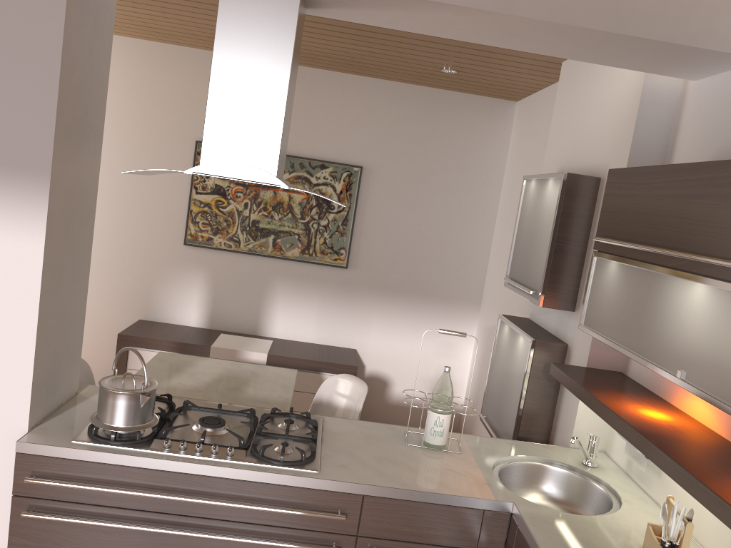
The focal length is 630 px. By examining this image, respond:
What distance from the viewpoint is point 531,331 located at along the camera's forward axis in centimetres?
303

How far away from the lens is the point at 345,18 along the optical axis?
2266 millimetres

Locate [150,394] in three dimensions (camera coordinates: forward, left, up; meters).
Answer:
(2.08, 0.70, -0.40)

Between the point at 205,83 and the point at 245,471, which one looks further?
the point at 205,83

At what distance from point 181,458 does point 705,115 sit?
2172mm

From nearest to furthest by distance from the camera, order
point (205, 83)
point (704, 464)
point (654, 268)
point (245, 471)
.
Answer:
point (704, 464) → point (654, 268) → point (245, 471) → point (205, 83)

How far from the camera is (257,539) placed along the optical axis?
201 centimetres

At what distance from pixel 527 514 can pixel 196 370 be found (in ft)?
6.57

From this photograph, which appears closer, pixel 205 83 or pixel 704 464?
pixel 704 464

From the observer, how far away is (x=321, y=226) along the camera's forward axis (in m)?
4.92

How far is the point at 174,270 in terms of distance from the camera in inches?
194

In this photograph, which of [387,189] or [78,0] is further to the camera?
[387,189]

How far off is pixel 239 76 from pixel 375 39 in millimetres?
1827

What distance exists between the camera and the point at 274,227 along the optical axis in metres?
4.90

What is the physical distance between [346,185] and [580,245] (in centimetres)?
243

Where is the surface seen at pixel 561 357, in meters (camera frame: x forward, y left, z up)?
(2.85, -0.88, -0.37)

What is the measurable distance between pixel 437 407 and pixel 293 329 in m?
2.78

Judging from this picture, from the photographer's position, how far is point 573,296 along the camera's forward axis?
282cm

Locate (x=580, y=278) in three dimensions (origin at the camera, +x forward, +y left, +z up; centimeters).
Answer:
(281, -95, -2)

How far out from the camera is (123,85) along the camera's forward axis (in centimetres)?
472

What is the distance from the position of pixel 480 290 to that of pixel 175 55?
2942 millimetres

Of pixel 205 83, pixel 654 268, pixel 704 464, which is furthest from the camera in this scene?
pixel 205 83

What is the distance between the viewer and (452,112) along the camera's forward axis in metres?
4.86
